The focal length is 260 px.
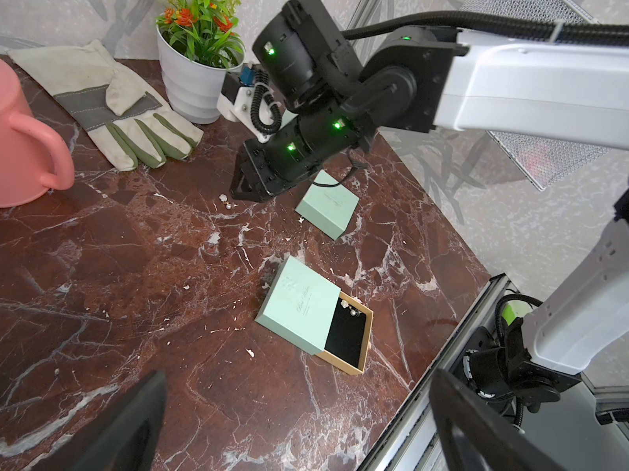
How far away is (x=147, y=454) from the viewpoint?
81mm

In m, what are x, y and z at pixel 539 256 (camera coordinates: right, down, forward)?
(0.516, 0.044, 0.646)

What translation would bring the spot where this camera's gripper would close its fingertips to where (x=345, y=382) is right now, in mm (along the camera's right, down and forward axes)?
(49, 143, 281)

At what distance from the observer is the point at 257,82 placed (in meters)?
0.301

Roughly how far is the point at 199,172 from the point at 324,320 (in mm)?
293

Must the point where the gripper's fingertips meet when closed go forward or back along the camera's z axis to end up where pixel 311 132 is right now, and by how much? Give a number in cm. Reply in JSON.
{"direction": "forward", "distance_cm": 17.4}

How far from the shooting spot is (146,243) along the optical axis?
1.086ft

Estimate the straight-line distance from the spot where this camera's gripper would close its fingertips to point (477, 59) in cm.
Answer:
22.7

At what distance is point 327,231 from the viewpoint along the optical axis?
482 millimetres

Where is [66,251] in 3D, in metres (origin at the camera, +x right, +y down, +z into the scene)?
(-0.288, 0.017, 0.286)

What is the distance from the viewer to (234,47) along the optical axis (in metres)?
0.394

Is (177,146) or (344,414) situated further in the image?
(177,146)

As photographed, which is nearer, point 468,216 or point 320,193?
point 320,193

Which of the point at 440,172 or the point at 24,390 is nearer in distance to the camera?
the point at 24,390

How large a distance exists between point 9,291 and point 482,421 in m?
0.396

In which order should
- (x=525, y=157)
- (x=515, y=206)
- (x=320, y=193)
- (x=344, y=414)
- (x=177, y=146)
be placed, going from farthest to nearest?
(x=515, y=206) > (x=525, y=157) > (x=320, y=193) > (x=177, y=146) > (x=344, y=414)

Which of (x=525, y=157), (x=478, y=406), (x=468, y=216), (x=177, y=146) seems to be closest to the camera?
(x=478, y=406)

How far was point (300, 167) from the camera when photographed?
0.301 m

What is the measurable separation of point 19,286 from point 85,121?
0.755 feet

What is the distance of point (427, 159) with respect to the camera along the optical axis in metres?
0.751

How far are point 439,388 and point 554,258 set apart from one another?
0.728 meters

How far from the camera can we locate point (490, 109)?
8.30 inches

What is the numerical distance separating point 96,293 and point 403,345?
443 millimetres

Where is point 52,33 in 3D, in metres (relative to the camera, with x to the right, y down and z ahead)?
(-0.421, -0.304, 0.393)

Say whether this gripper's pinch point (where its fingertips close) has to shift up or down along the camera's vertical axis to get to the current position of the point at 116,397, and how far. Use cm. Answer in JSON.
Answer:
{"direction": "down", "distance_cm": 10.3}

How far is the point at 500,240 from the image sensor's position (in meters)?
0.691

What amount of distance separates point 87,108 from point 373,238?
1.704 ft
